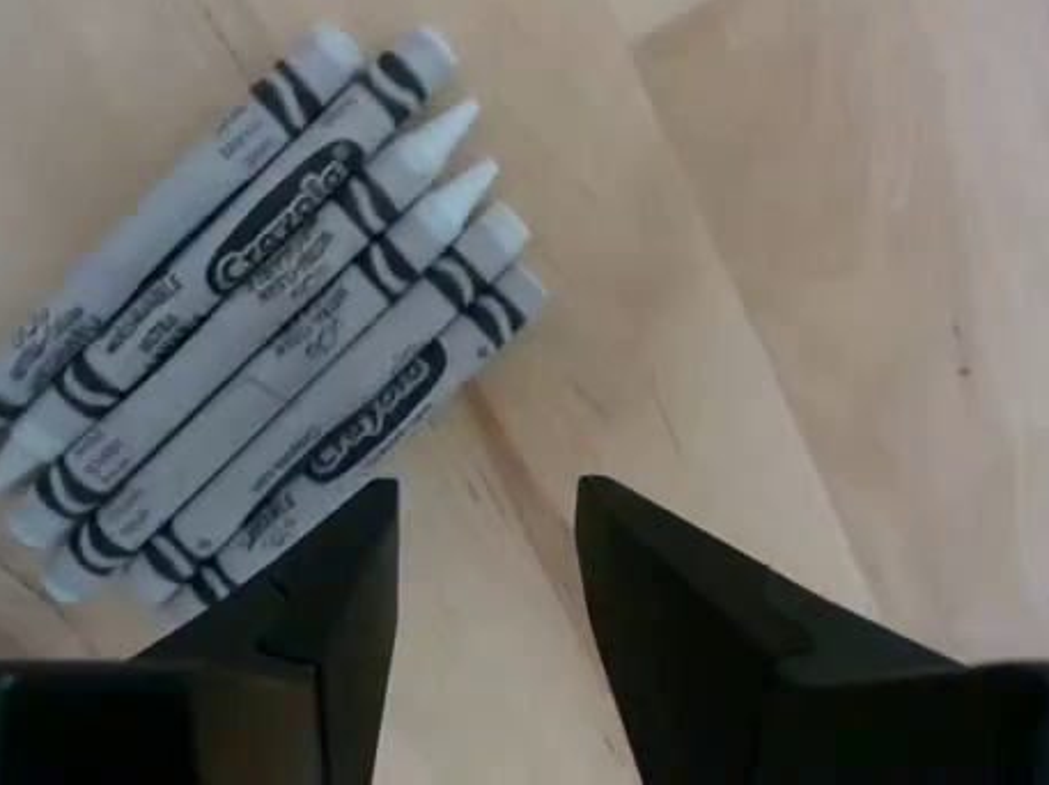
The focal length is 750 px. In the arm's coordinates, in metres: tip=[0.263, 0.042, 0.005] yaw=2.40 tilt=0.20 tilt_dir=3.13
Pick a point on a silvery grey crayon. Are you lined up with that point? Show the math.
Silvery grey crayon: at (336, 467)
Where the gripper would land: (477, 464)
Gap right in the picture: about -0.024 m
Gap up in the picture: about 0.004 m
Picture right, in the arm's axes = (cos(yaw), sin(yaw)) = (cos(2.40), sin(2.40)) = (-0.737, 0.675)
Picture up, in the arm's axes = (-sin(yaw), cos(yaw)) = (-0.675, -0.737)
Move = gap right * picture right + gap up * picture up = -0.024 * (-0.737, 0.675) + 0.004 * (-0.675, -0.737) = (0.015, -0.019) m
Target = tip + move = (0.263, 0.042) + (0.015, -0.019) = (0.278, 0.023) m
Distance to move = sqrt(0.015^2 + (-0.019)^2) = 0.024 m
Lined up (within 0.02 m)? 0.024 >= 0.02, so no
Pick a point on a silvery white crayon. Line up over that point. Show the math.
Silvery white crayon: at (205, 524)
Where the gripper would land: (477, 464)
Gap right in the picture: about -0.044 m
Gap up in the picture: about -0.004 m
Picture right, in the arm's axes = (cos(yaw), sin(yaw)) = (cos(2.40), sin(2.40)) = (-0.737, 0.675)
Picture up, in the arm's axes = (-sin(yaw), cos(yaw)) = (-0.675, -0.737)
Move = gap right * picture right + gap up * picture up = -0.044 * (-0.737, 0.675) + (-0.004) * (-0.675, -0.737) = (0.035, -0.027) m
Target = tip + move = (0.263, 0.042) + (0.035, -0.027) = (0.298, 0.015) m
Distance to move = sqrt(0.035^2 + (-0.027)^2) = 0.044 m
Lined up already (within 0.02 m)? 0.044 >= 0.02, so no
